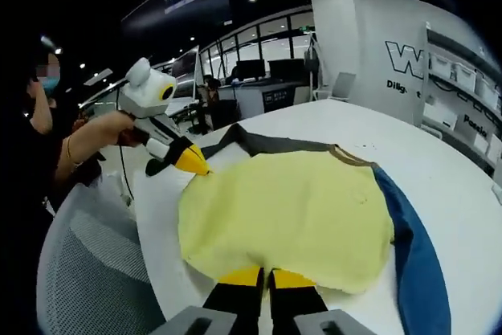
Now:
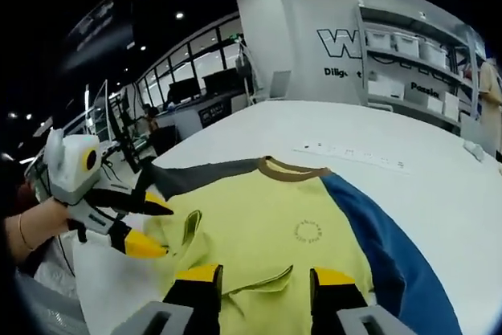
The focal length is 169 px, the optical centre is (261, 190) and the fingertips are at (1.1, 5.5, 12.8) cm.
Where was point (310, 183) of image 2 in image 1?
[363, 169]
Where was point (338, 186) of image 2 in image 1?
[382, 176]
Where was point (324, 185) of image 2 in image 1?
[373, 172]
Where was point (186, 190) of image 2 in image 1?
[271, 152]
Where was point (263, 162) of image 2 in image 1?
[333, 148]
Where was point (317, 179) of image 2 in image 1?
[369, 168]
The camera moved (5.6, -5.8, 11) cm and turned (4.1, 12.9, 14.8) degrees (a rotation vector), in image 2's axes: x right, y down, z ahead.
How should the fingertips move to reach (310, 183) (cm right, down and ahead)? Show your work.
Match in image 1: (363, 169)
Lens distortion: too large to triangulate
Estimated depth ≈ 26.0 cm
Right of the camera ≈ 7.7 cm
Down from the camera ≈ -1.1 cm
From the fingertips = (right, down, depth) − fingertips = (7.7, -1.1, 26.0) − (1.1, 5.5, 12.8) = (6.6, -6.6, 13.2) cm
Between the fingers? no
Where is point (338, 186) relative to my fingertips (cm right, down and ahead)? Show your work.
Match in image 1: (382, 176)
Lens distortion: too large to triangulate
Estimated depth ≈ 24.3 cm
Right of the camera ≈ 11.8 cm
Down from the camera ≈ -0.6 cm
From the fingertips = (right, down, depth) − fingertips = (11.8, -0.6, 24.3) − (1.1, 5.5, 12.8) = (10.7, -6.1, 11.5) cm
Between the fingers? no
